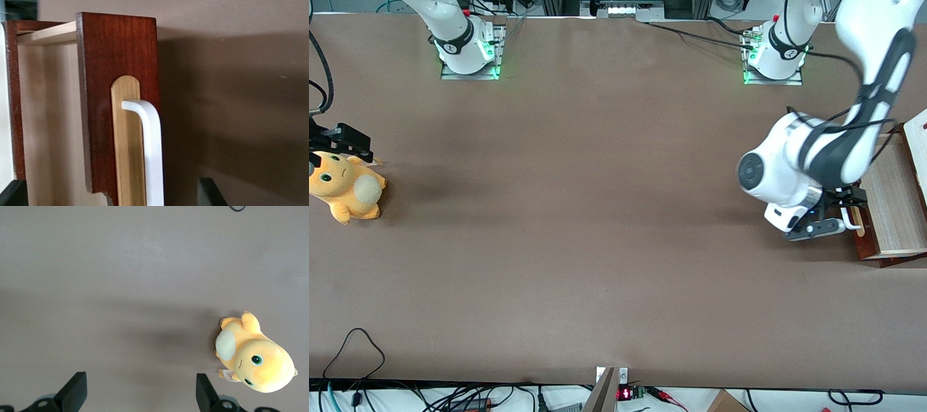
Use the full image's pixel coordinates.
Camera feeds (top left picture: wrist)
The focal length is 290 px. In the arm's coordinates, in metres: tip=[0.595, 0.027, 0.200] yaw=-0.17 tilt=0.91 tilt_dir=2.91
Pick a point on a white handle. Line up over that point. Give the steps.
White handle: pixel (148, 170)
Spot straight below the gripper: (274, 113)
Offset right in the image ≈ -0.024 m
Offset up in the image ≈ -0.024 m
Image right, in the arm's axes = (cos(yaw), sin(yaw)) = (cos(-0.17), sin(-0.17)) = (0.986, -0.169)
Image up, in the arm's axes = (-sin(yaw), cos(yaw)) = (0.169, 0.986)
Move = offset right * image right + offset up * image up = -0.024 * (0.986, -0.169) + (-0.024) * (0.169, 0.986) = (-0.028, -0.020) m
Target = tip + move = (0.595, 0.027) + (-0.028, -0.020) = (0.567, 0.007) m
Distance to move = sqrt((-0.028)^2 + (-0.020)^2) = 0.034 m
Lined up before the move (within 0.02 m)? 0.034 >= 0.02, so no
